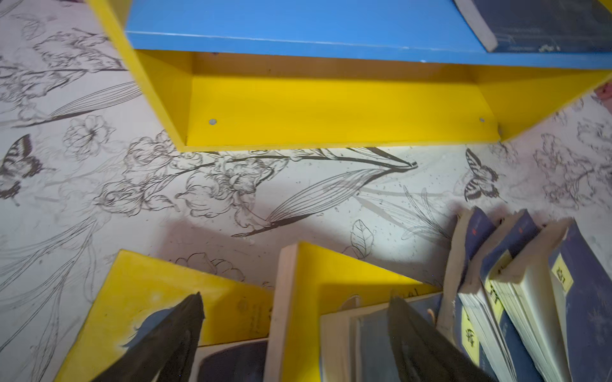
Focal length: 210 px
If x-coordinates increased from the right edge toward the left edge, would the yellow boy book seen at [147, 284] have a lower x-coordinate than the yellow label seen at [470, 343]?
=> No.
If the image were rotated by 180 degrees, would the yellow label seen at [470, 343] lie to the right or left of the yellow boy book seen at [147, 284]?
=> Left.
